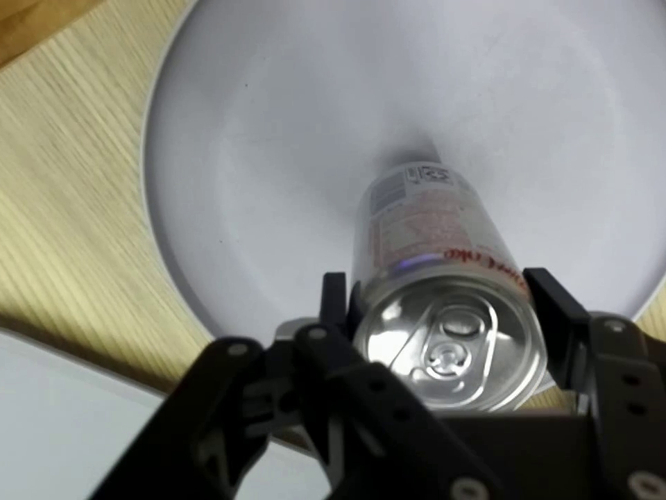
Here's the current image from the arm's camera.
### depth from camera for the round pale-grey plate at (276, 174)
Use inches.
I'd say 10.0 in.

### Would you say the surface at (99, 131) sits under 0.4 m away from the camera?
yes

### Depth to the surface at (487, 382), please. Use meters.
0.141 m or so.

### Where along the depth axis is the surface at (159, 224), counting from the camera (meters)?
Around 0.264 m.

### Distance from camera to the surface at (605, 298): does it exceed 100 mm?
yes

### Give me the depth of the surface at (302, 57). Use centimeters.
Estimated at 23.3 cm.

